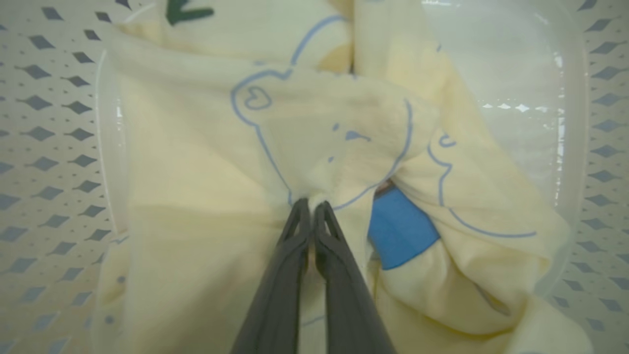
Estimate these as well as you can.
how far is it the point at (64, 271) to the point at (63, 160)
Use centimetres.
It comes to 5.1 centimetres.
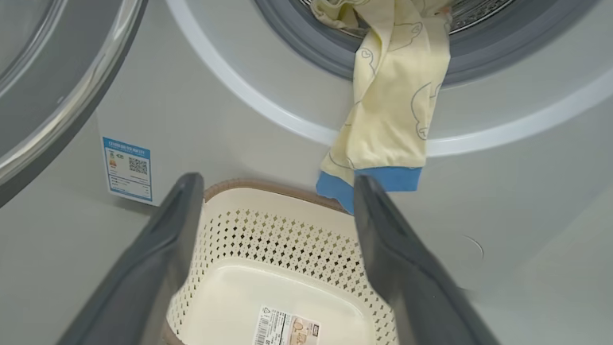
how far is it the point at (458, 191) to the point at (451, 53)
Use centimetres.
It comes to 16.5 centimetres.
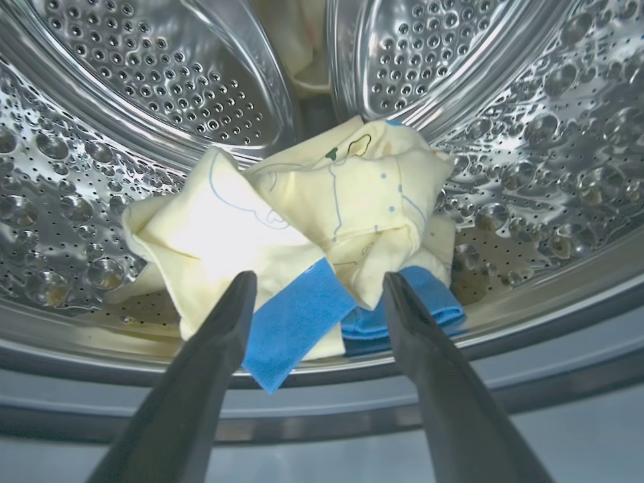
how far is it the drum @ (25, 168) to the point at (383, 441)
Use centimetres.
It comes to 30.0 centimetres.
